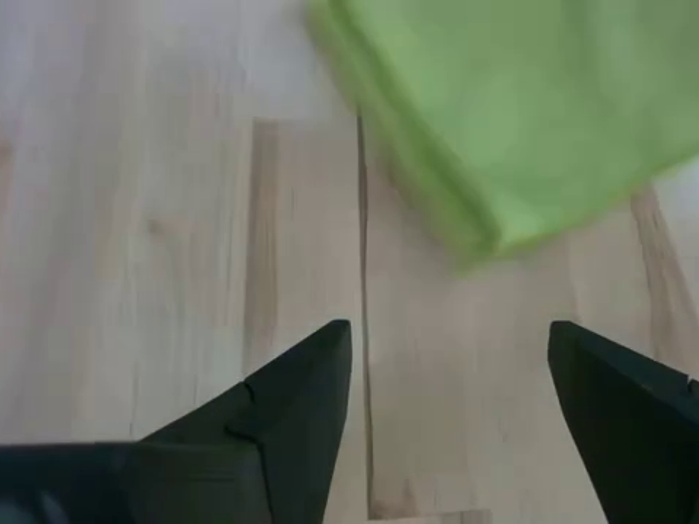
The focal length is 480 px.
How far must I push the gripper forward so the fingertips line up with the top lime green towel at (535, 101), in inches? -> That'd be 4.5 in.
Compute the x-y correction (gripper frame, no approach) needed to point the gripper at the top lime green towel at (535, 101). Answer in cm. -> It's 3.8 cm right and 4.9 cm up.
